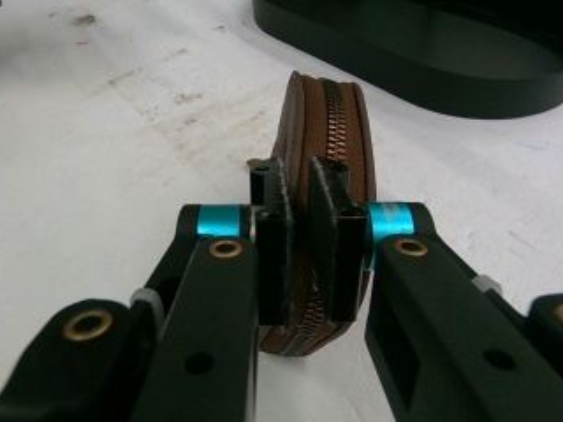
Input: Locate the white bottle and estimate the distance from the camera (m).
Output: White bottle not visible.
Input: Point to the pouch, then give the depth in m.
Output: 333,115, 0.123 m
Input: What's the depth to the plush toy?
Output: Not visible.
